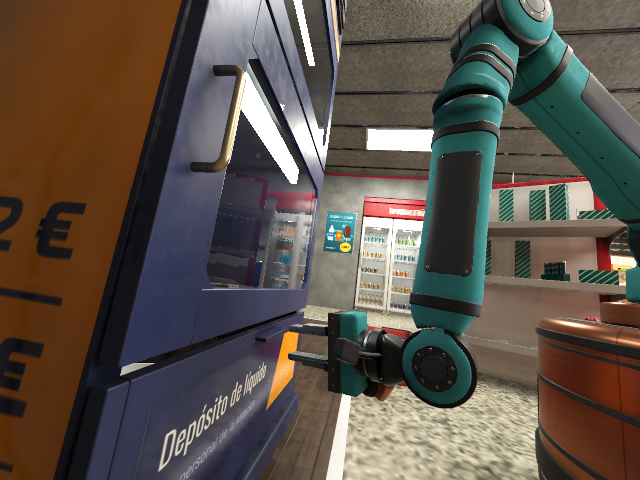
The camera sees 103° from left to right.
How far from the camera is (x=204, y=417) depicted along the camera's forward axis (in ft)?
1.043

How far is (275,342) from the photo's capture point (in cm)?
56.6

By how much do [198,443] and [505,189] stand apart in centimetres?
223.3

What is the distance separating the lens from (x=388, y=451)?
0.728m

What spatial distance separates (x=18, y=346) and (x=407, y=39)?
10.729 feet

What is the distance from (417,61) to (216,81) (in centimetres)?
322.5

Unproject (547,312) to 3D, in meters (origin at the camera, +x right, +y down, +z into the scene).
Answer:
(1.423, 0.453, 1.582)

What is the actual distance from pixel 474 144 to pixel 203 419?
501mm

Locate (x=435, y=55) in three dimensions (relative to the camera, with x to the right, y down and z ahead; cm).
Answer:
(120.0, -191.7, 262.8)

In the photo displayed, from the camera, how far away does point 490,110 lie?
347 millimetres

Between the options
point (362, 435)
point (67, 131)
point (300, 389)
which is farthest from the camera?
point (300, 389)

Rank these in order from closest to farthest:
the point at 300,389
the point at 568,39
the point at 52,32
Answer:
the point at 52,32 → the point at 300,389 → the point at 568,39

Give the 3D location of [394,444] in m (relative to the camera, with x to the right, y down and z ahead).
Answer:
(0.226, 0.619, 0.766)

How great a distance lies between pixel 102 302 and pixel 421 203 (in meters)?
5.555

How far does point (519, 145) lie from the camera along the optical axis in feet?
12.776

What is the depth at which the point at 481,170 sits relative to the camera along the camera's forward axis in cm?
33.3

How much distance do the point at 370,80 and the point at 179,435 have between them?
3.580 metres

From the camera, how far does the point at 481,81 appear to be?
352 millimetres

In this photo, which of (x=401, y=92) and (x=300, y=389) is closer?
(x=300, y=389)

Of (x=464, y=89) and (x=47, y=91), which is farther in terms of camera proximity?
(x=464, y=89)

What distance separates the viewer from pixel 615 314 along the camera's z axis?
540mm

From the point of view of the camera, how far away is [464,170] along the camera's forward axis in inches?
13.34

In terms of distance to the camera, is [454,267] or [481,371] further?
[481,371]
